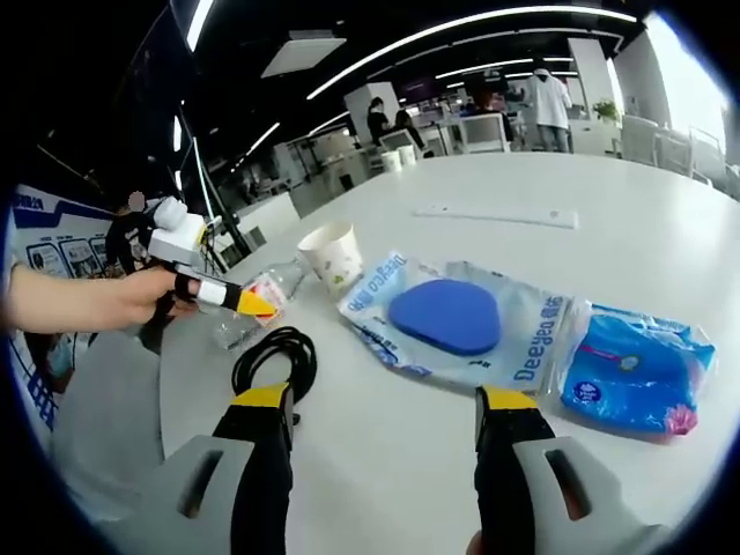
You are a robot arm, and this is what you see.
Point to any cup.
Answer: column 331, row 257
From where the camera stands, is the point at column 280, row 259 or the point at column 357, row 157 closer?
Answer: The point at column 280, row 259, I think.
